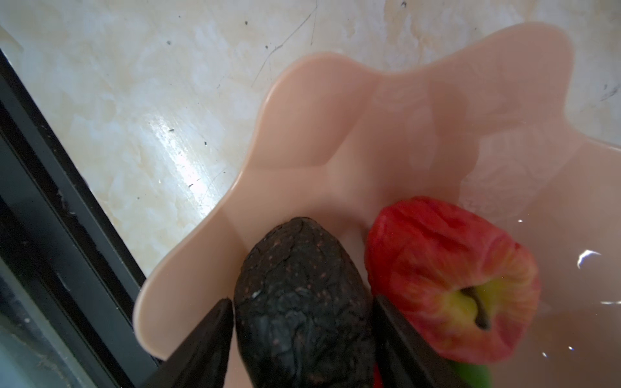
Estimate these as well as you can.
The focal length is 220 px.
Operator: If the image were flipped horizontally, which would be further left, the dark bumpy avocado or the red apple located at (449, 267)?
Robot: the red apple
Operator: If you number the objects in this photo along a horizontal line so that the dark bumpy avocado gets a larger number than the red apple, do you start counting from the left or right?
Robot: right
Operator: In image coordinates where y increases downward, which object has the smaller y value: the dark bumpy avocado or the red apple?
Robot: the red apple
